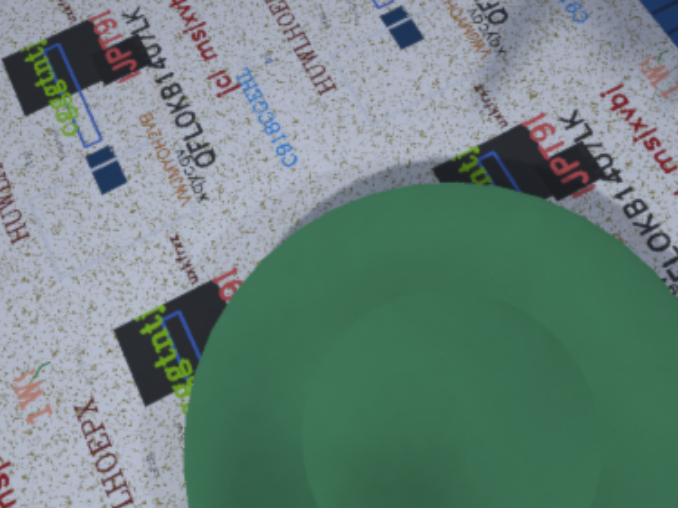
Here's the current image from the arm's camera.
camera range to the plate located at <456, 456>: 26 centimetres
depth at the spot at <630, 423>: 25 centimetres
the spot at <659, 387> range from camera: 25 centimetres
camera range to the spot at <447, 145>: 32 centimetres
